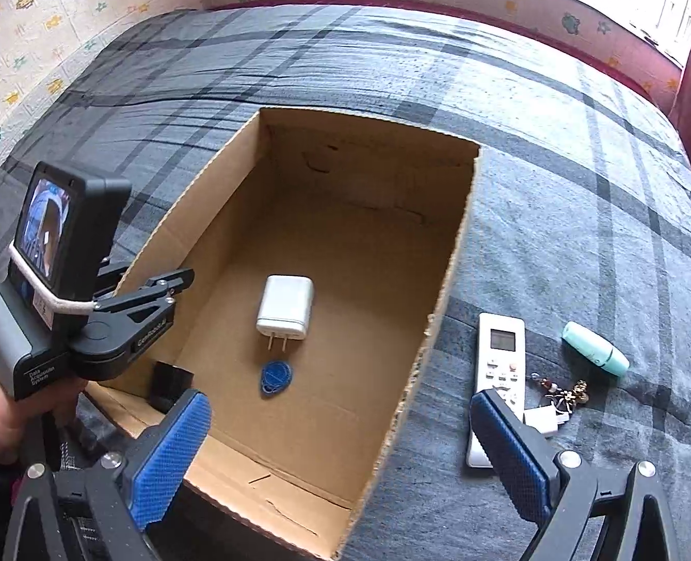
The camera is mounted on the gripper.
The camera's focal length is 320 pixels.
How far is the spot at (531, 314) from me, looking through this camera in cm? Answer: 27.4 centimeters.
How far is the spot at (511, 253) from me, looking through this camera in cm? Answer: 30.5 centimeters.
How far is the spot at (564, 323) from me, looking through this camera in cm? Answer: 26.6 centimeters.
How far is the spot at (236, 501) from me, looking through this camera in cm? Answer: 12.9 centimeters.
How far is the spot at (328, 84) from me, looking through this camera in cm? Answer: 48.0 centimeters.
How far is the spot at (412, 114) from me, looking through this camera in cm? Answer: 41.6 centimeters.
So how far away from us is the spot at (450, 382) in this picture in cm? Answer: 25.1 centimeters.
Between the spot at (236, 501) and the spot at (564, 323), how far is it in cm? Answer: 32.1 centimeters.
